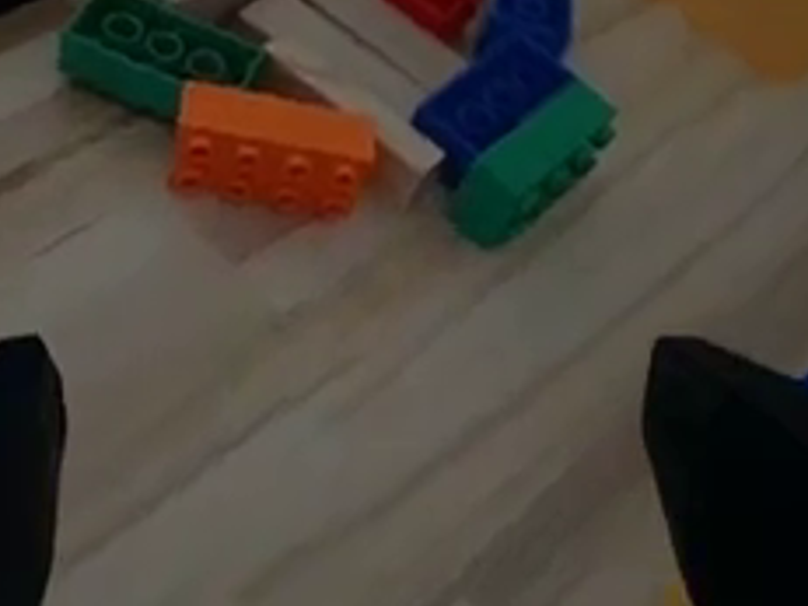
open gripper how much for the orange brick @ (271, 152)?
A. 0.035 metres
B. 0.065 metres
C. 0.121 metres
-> A. 0.035 metres
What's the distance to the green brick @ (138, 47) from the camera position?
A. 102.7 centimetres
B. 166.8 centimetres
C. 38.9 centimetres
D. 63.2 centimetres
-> C. 38.9 centimetres
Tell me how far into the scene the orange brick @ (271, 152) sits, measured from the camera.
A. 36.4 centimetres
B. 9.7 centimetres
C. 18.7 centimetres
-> A. 36.4 centimetres
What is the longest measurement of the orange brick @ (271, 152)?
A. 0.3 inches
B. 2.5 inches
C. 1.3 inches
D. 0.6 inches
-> B. 2.5 inches
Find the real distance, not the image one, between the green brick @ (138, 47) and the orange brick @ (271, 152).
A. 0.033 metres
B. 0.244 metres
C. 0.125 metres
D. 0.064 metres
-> D. 0.064 metres
